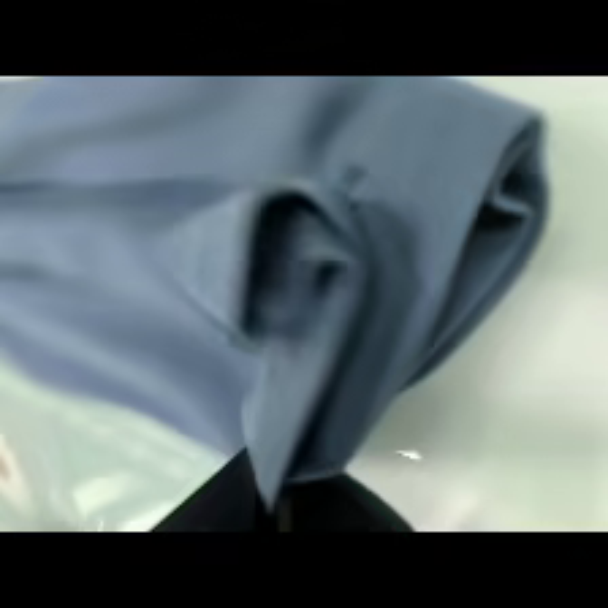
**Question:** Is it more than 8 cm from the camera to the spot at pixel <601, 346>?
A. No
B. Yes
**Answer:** B

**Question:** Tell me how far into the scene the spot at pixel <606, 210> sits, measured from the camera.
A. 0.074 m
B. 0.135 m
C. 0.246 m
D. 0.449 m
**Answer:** B

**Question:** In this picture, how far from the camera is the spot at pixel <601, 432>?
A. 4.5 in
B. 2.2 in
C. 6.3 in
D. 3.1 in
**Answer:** C

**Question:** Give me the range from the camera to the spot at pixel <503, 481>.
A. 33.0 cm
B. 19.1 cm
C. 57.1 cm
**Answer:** B

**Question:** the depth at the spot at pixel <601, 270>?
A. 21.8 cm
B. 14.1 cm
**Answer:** B

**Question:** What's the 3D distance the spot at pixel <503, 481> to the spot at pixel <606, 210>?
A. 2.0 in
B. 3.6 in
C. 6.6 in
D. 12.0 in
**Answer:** B

